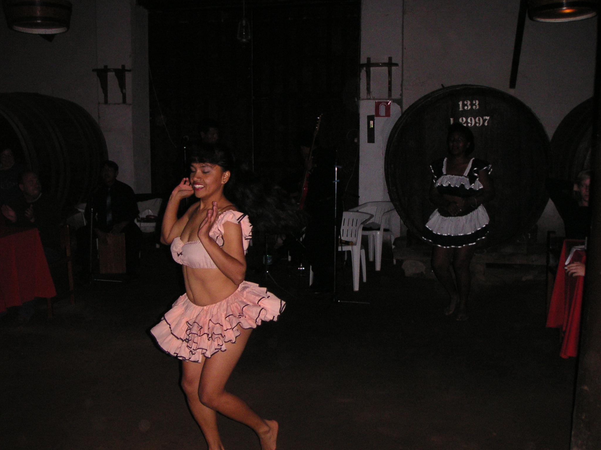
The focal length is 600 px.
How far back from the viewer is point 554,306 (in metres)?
3.68

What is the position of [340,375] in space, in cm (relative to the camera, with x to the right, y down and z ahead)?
(21, 80, 322)

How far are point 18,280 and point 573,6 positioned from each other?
161 inches

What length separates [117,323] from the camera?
415 cm

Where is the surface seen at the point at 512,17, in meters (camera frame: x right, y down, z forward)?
(2.03, -1.99, 5.78)

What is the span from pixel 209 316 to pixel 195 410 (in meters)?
0.34

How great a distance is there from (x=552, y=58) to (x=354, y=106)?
2032mm

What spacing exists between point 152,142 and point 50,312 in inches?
136

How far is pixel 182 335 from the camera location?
7.12 ft

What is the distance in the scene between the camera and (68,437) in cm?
258

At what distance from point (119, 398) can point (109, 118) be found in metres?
4.75

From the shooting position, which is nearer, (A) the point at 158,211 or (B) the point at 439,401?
(B) the point at 439,401

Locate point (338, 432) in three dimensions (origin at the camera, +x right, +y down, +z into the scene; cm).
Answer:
(16, 89, 260)

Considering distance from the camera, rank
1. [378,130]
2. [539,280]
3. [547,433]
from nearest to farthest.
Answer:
[547,433]
[539,280]
[378,130]

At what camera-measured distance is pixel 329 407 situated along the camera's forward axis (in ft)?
9.32

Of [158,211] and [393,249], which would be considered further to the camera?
[158,211]

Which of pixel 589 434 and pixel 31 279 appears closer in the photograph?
pixel 589 434

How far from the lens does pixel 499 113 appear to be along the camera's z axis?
5.05 meters

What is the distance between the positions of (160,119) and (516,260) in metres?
4.37

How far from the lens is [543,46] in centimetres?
573

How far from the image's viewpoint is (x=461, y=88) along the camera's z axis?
16.4ft

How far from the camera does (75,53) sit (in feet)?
23.3

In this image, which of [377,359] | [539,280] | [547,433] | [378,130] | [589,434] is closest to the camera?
[589,434]
